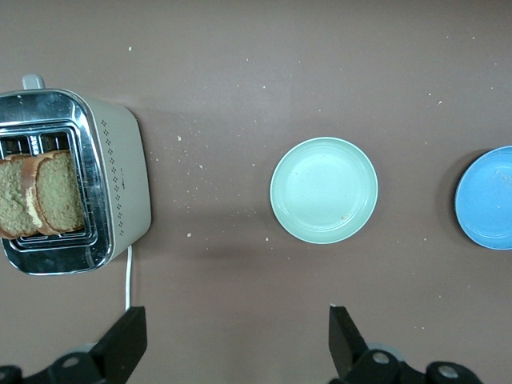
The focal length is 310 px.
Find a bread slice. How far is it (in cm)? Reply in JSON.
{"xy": [49, 174], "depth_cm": 37.9}
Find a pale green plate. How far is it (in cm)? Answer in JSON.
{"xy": [324, 190], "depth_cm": 58.6}
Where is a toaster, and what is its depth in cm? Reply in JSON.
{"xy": [43, 119], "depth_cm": 39.0}
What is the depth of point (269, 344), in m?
0.641
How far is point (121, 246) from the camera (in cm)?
45.8
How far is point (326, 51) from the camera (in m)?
0.552
